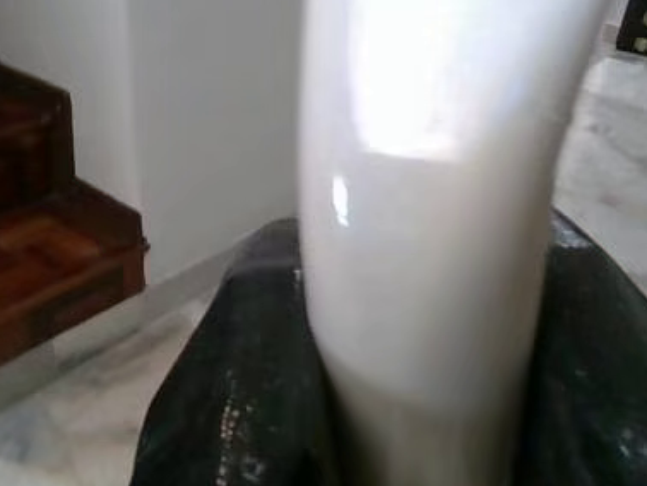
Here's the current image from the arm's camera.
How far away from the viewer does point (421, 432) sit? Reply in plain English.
It's about 6.1 cm away.
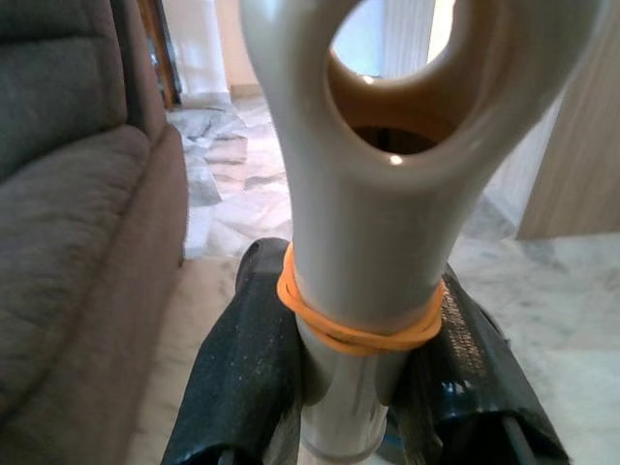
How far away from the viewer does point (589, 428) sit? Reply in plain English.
It's about 83.0 cm away.
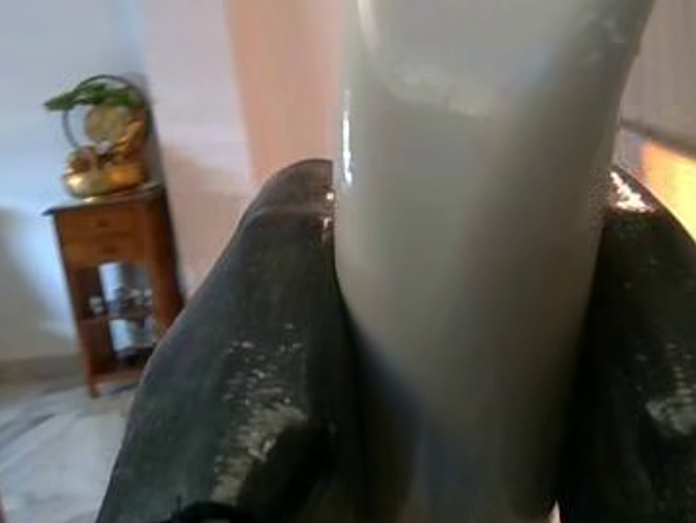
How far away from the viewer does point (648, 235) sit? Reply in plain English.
It's about 6.6 cm away.
